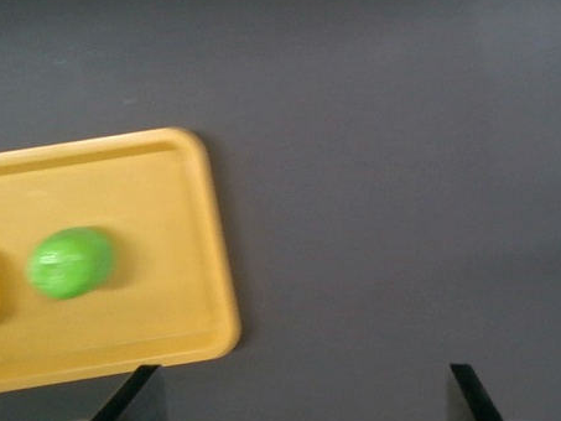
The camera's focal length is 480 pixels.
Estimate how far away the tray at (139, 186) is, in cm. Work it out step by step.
Physical size ≈ 26.3 cm
Edges: (57, 145), (91, 376)
Apparent size = √((91 - 57)² + (376 - 145)²) = 233 px
Distance from the camera = focal length · physical size / apparent size = 480 · 26.3 / 233 = 54.2 cm
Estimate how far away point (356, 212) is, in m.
0.553
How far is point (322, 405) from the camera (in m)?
0.593
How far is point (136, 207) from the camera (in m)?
0.537
